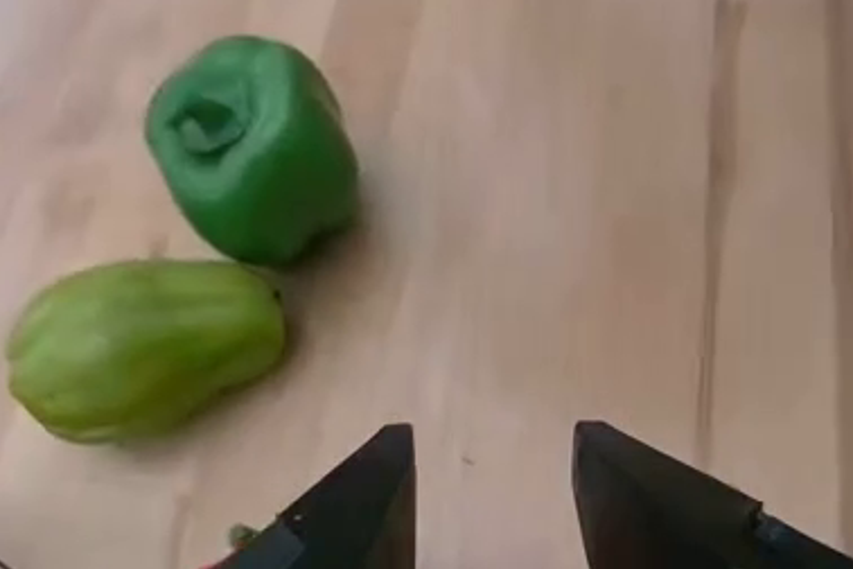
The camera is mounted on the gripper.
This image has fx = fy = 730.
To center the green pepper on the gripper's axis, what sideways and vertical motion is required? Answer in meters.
left by 0.070 meters / up by 0.030 meters

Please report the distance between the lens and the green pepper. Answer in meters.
0.255 meters

